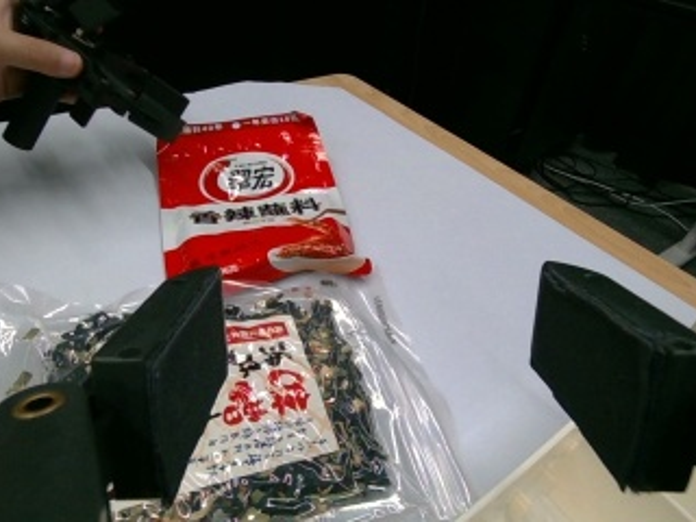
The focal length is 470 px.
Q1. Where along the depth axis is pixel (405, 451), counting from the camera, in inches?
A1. About 10.1 inches

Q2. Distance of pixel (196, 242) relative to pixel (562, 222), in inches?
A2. About 13.8 inches

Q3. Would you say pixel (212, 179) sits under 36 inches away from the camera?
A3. Yes

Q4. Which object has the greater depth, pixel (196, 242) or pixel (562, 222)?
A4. Pixel (562, 222)

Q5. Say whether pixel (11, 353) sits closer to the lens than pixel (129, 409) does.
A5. No

